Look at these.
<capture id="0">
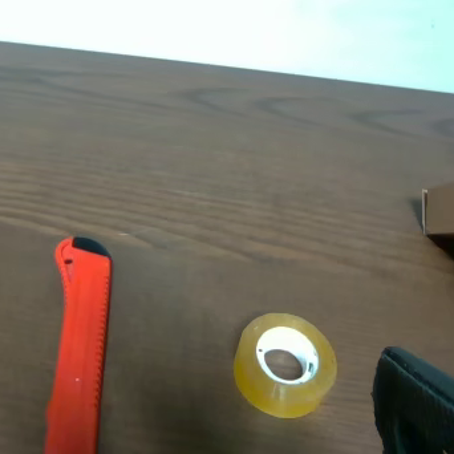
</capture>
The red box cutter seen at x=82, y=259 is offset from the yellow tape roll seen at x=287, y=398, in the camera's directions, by 0.118 m to the left, 0.067 m up and 0.059 m forward.
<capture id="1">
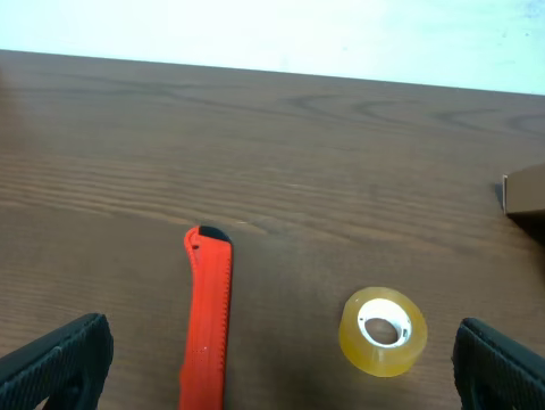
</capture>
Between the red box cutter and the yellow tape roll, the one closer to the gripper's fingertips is the yellow tape roll.
